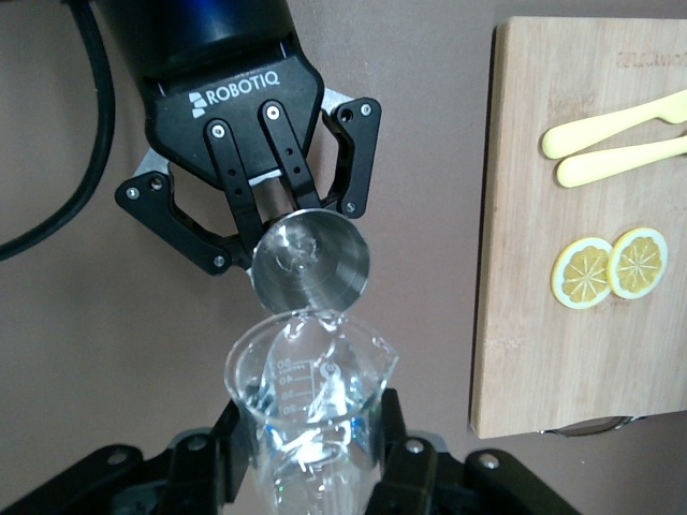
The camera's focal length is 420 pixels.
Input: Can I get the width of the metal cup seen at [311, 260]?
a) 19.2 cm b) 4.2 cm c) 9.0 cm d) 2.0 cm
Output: b)
